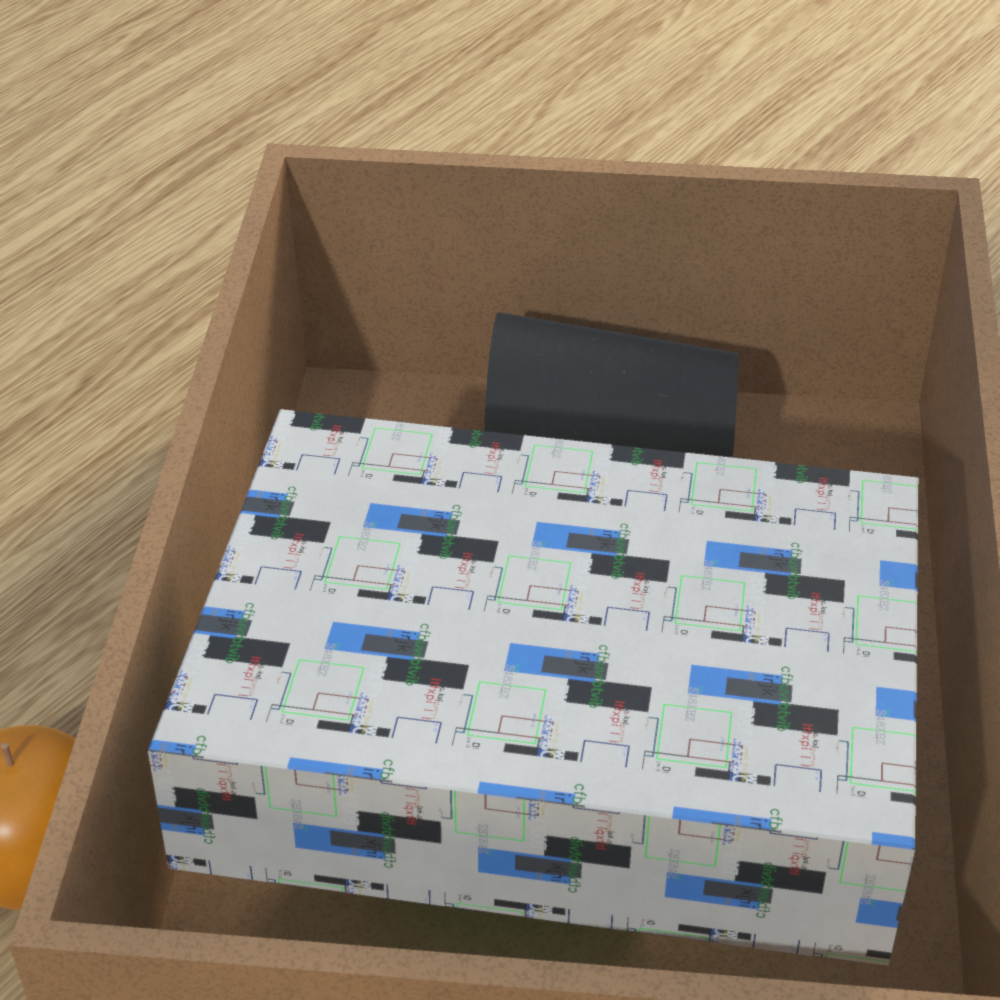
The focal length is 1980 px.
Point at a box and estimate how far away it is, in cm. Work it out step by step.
Pixel: (558, 686)
Endpoints: (196, 626), (915, 723)
Size in the image = sqrt((915 - 196)^2 + (723 - 626)^2) = 726 px
Actual size ≈ 22.1 cm
Distance = focal length * actual size / size in the image = 1980 * 22.1 / 726 = 60.3 cm
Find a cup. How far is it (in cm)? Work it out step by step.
Pixel: (609, 388)
Endpoints: (488, 371), (736, 397)
Size in the image = sqrt((736 - 488)^2 + (397 - 371)^2) = 249 px
Actual size ≈ 10.2 cm
Distance = focal length * actual size / size in the image = 1980 * 10.2 / 249 = 81.1 cm
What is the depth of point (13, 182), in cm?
103.3
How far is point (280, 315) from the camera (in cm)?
85.1
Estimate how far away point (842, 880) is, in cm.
56.7
